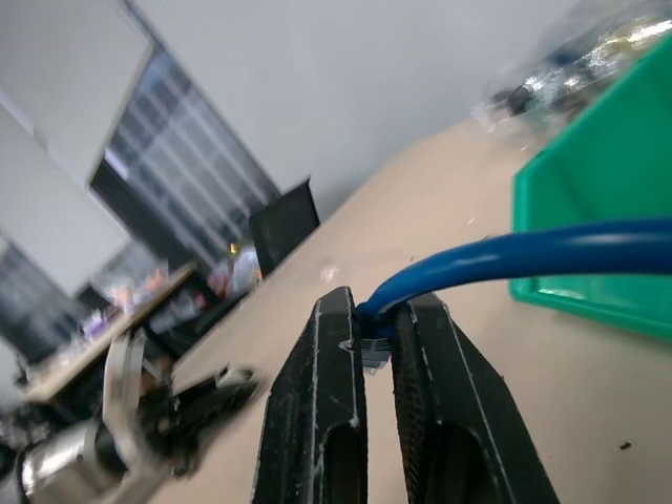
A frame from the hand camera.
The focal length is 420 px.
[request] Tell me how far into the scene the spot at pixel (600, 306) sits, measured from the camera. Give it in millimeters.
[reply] ~167mm
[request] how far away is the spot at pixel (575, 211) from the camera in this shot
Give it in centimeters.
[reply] ~20.8cm
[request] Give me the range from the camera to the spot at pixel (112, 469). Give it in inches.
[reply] ~12.9in
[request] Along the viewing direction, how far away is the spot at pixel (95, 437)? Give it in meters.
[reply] ~0.328m
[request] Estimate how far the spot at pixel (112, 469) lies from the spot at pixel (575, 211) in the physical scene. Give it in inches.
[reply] ~14.8in
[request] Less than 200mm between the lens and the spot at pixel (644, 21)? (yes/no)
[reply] no
